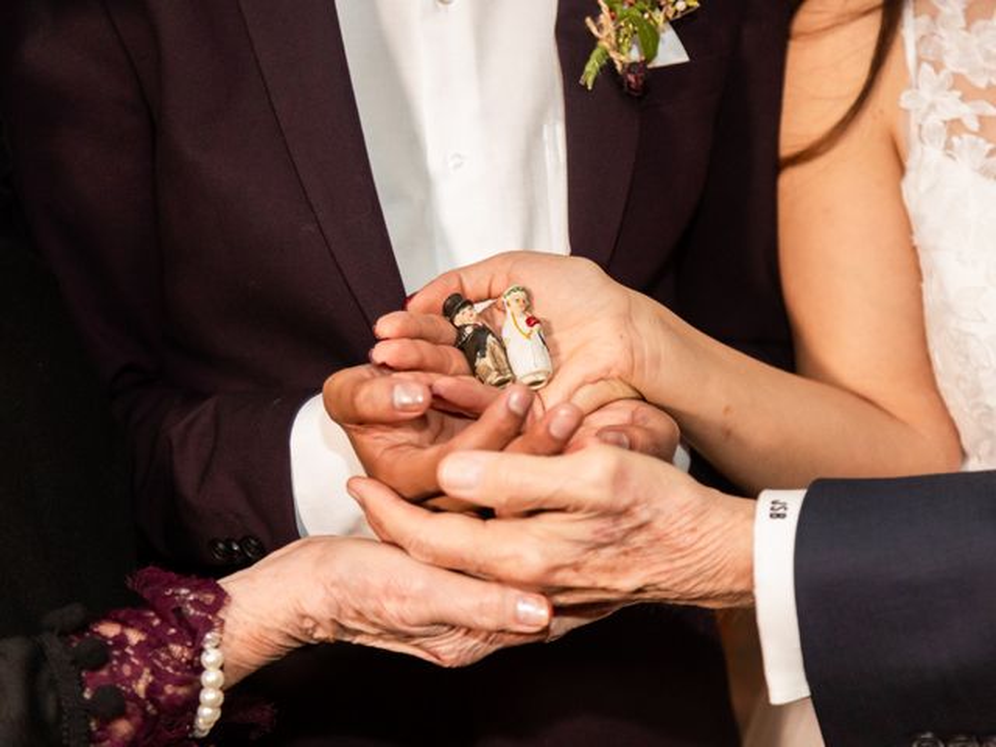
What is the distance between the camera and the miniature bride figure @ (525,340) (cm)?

Depth: 84.9 centimeters.

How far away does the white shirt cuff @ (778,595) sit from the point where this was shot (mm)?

Somewhere near 814 millimeters.

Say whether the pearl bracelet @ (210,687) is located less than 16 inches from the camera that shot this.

no

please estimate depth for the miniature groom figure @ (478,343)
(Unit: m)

0.850 meters or so.

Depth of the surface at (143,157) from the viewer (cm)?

Approximately 87.8 centimeters.

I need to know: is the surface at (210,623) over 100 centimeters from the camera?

no

